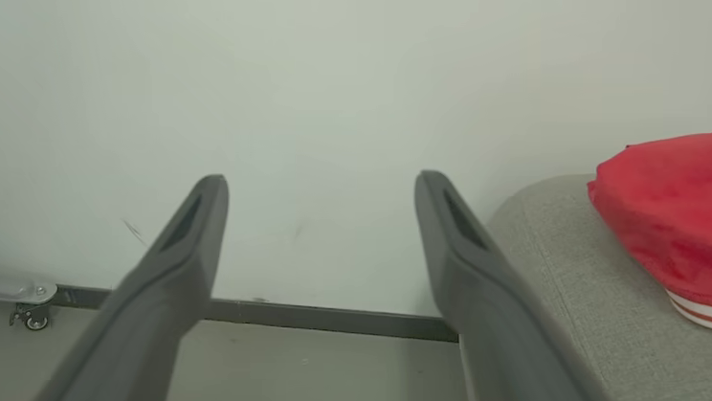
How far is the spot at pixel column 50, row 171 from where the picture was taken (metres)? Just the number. 0.668
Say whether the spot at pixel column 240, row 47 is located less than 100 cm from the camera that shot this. Yes
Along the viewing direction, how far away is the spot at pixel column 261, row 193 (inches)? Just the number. 26.1
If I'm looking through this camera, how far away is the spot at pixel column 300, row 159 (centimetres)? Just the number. 62.9
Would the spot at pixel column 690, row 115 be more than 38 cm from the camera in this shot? Yes
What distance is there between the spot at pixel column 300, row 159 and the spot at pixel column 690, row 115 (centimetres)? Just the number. 44.9
